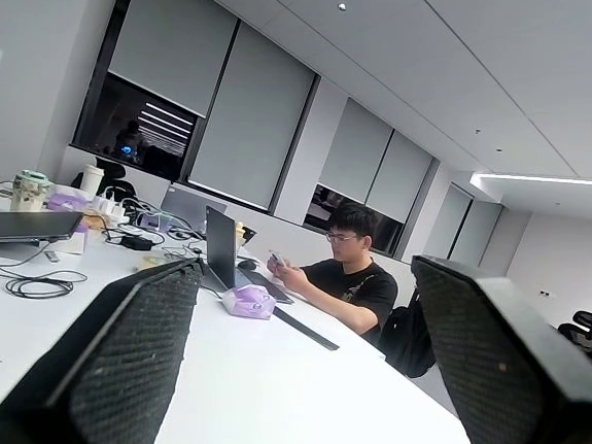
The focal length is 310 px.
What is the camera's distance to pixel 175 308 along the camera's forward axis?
0.081 metres

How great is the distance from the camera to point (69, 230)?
2.484 feet

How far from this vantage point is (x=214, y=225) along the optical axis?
1091 millimetres

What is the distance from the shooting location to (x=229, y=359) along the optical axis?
0.569 m

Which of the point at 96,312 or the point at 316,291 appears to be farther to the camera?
the point at 316,291

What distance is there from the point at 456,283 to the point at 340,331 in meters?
0.952

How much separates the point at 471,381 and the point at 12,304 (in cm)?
67.3

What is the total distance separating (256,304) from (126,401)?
2.530 feet

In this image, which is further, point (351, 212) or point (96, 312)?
point (351, 212)

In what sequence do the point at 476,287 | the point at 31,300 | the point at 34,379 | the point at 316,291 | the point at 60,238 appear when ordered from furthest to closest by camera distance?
the point at 316,291, the point at 60,238, the point at 31,300, the point at 476,287, the point at 34,379

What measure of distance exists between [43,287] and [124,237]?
0.498m

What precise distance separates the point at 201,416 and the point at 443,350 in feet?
1.389

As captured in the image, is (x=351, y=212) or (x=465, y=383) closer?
(x=465, y=383)

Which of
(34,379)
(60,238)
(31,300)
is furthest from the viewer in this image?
(60,238)

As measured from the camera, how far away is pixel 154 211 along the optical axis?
1.512 metres

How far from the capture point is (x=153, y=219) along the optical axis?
1.453 metres

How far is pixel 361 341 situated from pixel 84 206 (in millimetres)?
1114

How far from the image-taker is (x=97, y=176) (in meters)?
1.536

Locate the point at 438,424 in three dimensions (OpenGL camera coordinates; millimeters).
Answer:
(285, -407, -597)

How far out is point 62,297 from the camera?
0.585 metres

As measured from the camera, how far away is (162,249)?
1.159 metres

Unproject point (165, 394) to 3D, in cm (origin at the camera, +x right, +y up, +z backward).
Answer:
(-3.3, -4.3, -7.6)

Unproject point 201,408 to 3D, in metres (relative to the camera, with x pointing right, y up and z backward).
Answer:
(-0.131, -0.258, -0.416)
